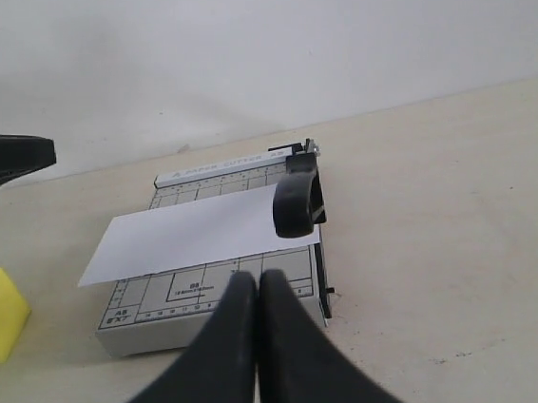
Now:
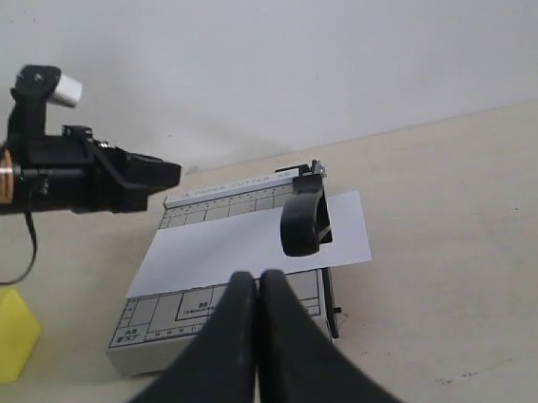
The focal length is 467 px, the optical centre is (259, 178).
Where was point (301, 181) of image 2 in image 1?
[295, 159]
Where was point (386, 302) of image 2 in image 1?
[379, 282]
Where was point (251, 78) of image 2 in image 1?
[243, 54]
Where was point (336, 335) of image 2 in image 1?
[329, 316]
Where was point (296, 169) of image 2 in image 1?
[289, 148]
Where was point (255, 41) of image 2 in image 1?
[247, 15]
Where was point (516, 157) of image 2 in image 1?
[512, 135]
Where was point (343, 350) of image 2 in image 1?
[336, 330]
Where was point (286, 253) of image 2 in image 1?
[279, 234]
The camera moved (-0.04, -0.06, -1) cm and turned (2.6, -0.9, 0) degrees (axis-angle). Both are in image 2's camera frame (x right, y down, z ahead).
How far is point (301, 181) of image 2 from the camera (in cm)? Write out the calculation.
Match in image 1: (295, 159)
Lens distortion: small
Corrected for the turn = (295, 159) rotated by (-2.6, 0.9, 0) degrees = (302, 180)
Parallax in x = 302 - 301 = 1 px, too small to triangulate
Depth by eye ≈ 30.6 cm
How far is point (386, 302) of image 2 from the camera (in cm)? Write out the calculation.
Match in image 1: (379, 282)
Lens distortion: small
Corrected for the turn = (379, 282) rotated by (-2.6, 0.9, 0) degrees = (388, 305)
Parallax in y = 305 - 302 = 3 px, too small to triangulate
Depth by eye ≈ 38.6 cm
